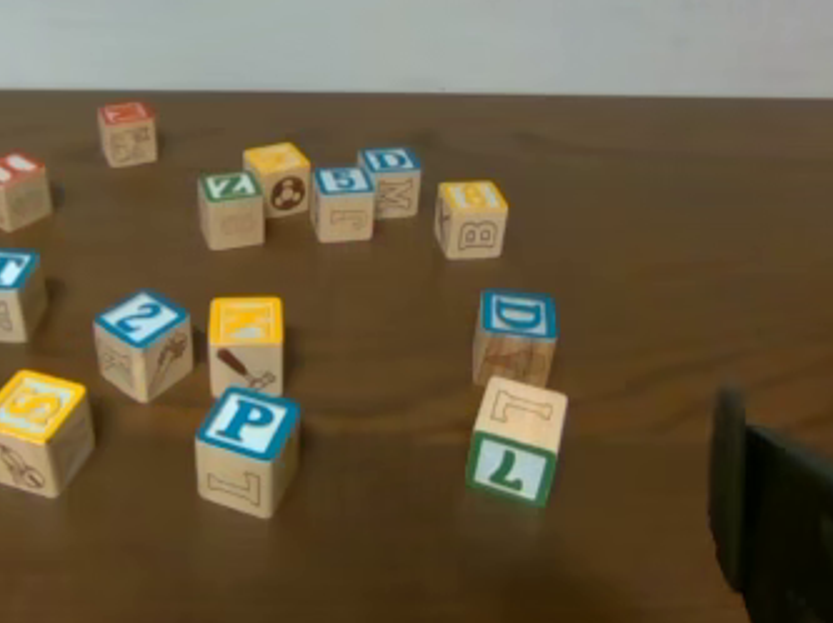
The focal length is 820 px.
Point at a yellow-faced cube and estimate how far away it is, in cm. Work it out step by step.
Position in the image: (469, 216)
Opposite edges: (471, 181), (471, 258)
Size in the image = 258 - 181 = 77 px
Actual size ≈ 4.2 cm
Depth = focal length · actual size / size in the image = 820 · 4.2 / 77 = 44.7 cm
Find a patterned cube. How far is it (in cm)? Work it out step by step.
Position in the image: (141, 329)
Opposite edges: (102, 372), (187, 315)
Size in the image = √((187 - 102)² + (372 - 315)²) = 102 px
Actual size ≈ 4.5 cm
Depth = focal length · actual size / size in the image = 820 · 4.5 / 102 = 36.2 cm
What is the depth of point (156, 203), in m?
0.481
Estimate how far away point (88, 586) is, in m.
0.270
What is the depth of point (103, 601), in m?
0.265
